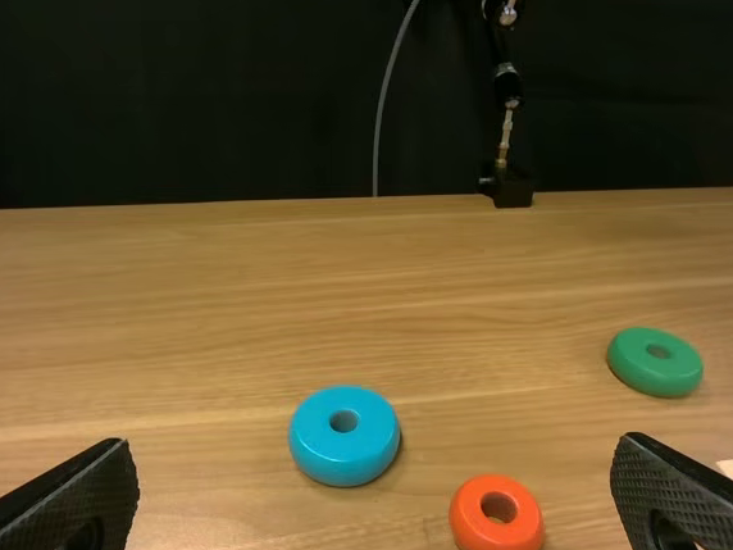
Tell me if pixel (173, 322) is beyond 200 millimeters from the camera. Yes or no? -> yes
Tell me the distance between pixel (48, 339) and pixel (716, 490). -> 408 millimeters
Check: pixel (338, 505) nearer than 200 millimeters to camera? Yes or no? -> no
